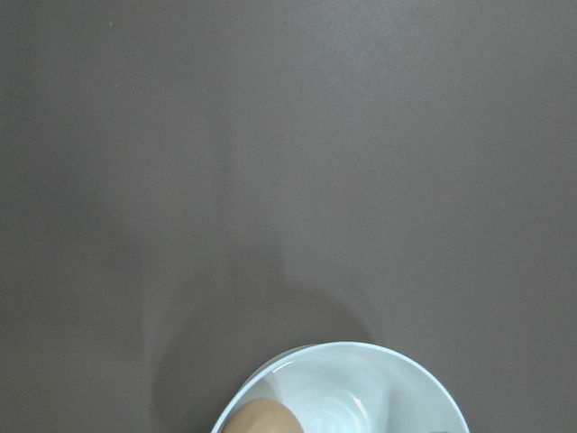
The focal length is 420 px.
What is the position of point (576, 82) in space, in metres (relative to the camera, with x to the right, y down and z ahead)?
(0.179, -0.085, 0.259)

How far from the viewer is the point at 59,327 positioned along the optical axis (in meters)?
0.20

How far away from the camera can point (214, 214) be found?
213 mm

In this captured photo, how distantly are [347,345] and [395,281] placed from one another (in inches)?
2.52

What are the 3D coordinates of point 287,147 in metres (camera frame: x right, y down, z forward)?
(-0.001, -0.038, 0.222)

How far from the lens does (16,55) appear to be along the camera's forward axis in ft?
0.66

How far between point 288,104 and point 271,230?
0.07 metres

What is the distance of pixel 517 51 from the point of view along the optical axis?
252 mm

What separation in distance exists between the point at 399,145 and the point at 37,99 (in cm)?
18.7

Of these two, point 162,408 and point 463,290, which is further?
point 463,290

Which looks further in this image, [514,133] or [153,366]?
[514,133]

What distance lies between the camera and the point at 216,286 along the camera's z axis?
8.33 inches

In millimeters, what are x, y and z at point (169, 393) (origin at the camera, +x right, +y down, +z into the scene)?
(-58, 85, 204)

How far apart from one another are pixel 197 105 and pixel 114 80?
0.04 metres

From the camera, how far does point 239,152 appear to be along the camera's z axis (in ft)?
0.71

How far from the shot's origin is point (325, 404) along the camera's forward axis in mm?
213

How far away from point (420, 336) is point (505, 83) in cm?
15.7

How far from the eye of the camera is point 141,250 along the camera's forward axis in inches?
8.11

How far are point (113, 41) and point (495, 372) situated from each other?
27.1cm

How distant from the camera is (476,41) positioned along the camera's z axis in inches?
9.75

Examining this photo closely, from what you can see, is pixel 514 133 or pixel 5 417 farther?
pixel 514 133
